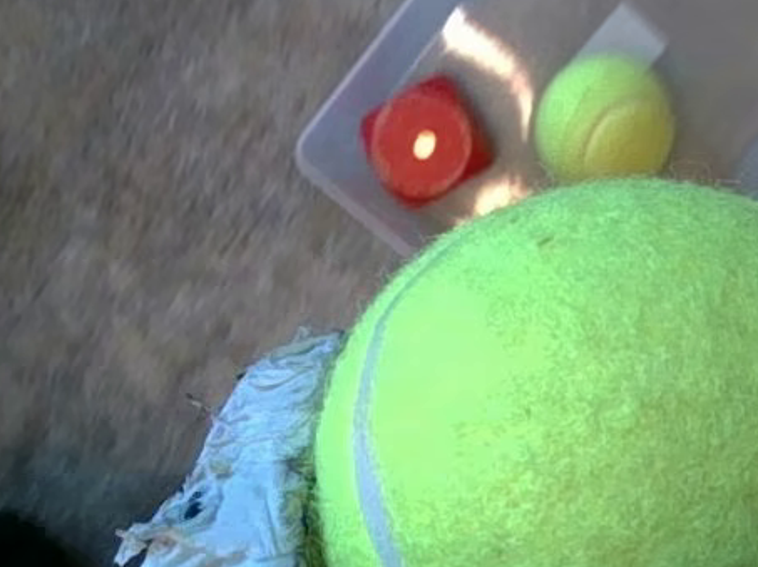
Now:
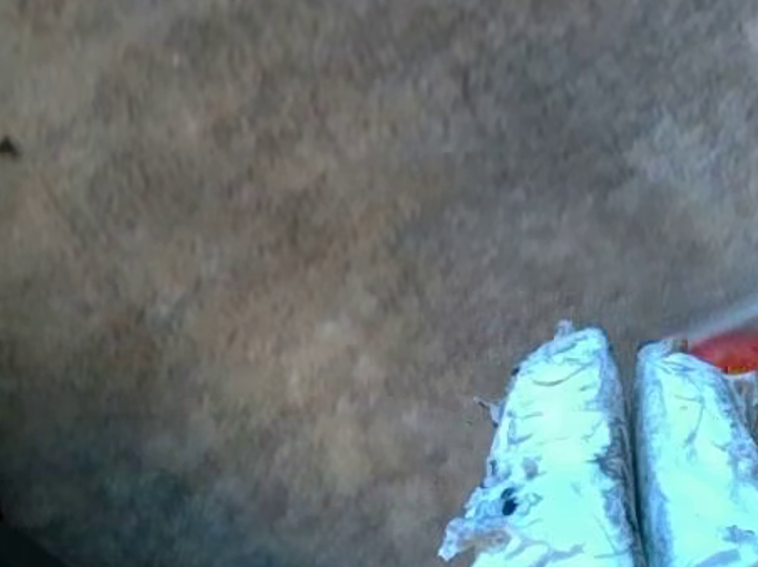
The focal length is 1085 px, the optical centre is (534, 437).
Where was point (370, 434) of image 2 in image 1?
[152, 335]
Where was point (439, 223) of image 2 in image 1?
[113, 110]
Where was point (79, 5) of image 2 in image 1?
out of view
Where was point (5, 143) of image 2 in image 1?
out of view
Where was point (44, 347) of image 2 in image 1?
out of view
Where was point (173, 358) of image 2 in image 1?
out of view
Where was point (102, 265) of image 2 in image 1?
out of view
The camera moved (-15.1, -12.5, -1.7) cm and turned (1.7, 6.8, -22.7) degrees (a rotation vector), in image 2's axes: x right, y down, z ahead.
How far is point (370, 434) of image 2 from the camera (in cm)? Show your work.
In image 1: (152, 335)
Lens distortion: small
Without the rotation = (152, 335) rotated by (-1.7, -6.8, 22.7) degrees = (73, 191)
Parallax in x = 73 − 370 = -297 px
Pixels from centre = 73 − 534 = -461 px
Depth = (focal length × move right − pixels from centre × move ahead) ÷ parallax = (1085 × (-15.1) − (-461) × (-1.7)) ÷ (-297) = (-16383.5 − 783.7) ÷ (-297) = -17167.2 ÷ (-297) = 57.8 cm
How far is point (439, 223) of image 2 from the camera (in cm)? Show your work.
In image 1: (113, 110)
Lens distortion: small
Without the rotation = (113, 110) rotated by (-1.7, -6.8, 22.7) degrees = (129, -37)
Parallax in x = 129 − 439 = -310 px
Pixels from centre = 129 − 534 = -405 px
Depth = (focal length × move right − pixels from centre × move ahead) ÷ parallax = (1085 × (-15.1) − (-405) × (-1.7)) ÷ (-310) = (-16383.5 − 688.5) ÷ (-310) = -17072 ÷ (-310) = 55.1 cm
